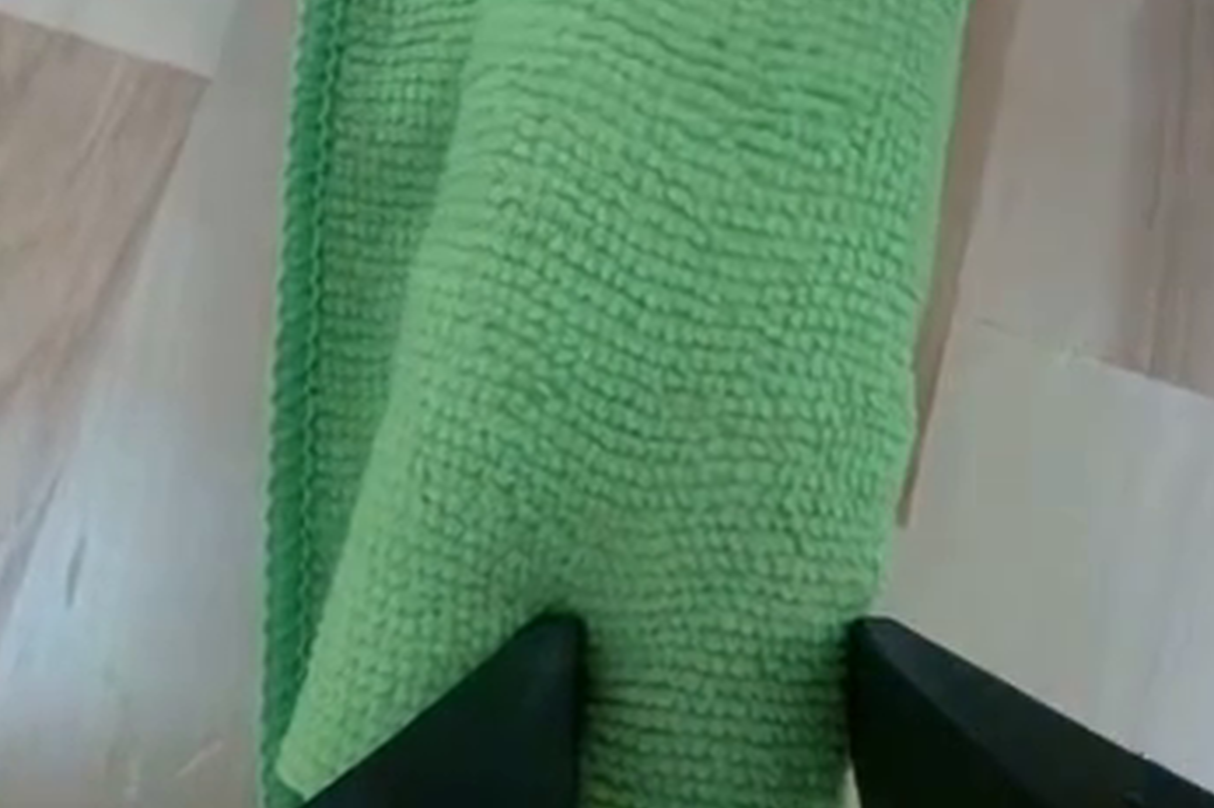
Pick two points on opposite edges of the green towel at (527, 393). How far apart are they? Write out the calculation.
True size ≈ 6.2 cm
Endpoints: (277, 373), (912, 426)
Apparent size = √((912 - 277)² + (426 - 373)²) = 637 px
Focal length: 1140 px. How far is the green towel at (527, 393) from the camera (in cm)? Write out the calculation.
Distance from the camera = focal length × true size / apparent size = 1140 × 6.2 / 637 = 11.1 cm
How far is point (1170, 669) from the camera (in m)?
0.12
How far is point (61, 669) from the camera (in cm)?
10.9
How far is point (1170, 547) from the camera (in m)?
0.13
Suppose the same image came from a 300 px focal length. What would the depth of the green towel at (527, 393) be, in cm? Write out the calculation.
Distance from the camera = focal length × true size / apparent size = 300 × 6.2 / 637 = 2.9 cm
